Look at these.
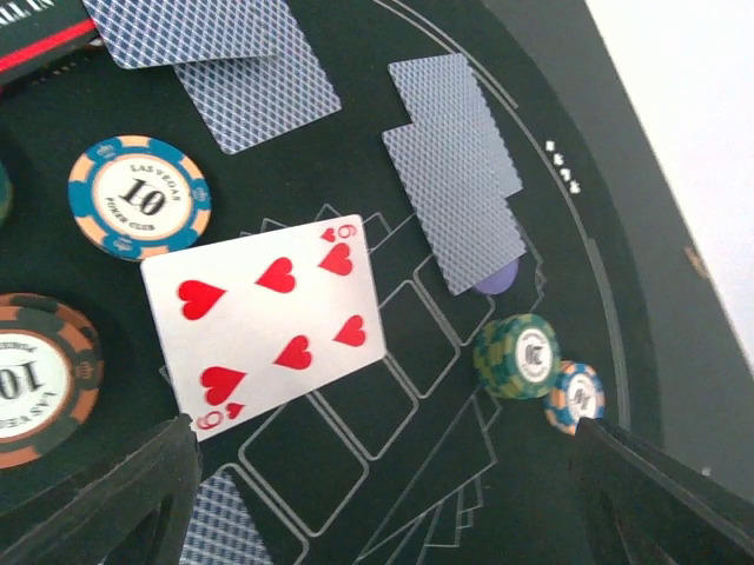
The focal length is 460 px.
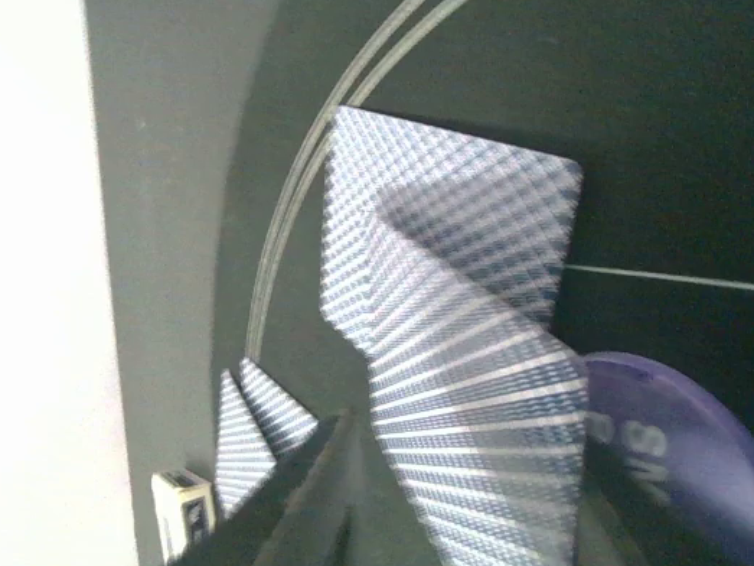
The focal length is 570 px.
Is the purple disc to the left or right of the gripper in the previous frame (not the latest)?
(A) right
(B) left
A

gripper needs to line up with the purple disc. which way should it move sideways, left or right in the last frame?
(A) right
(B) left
A

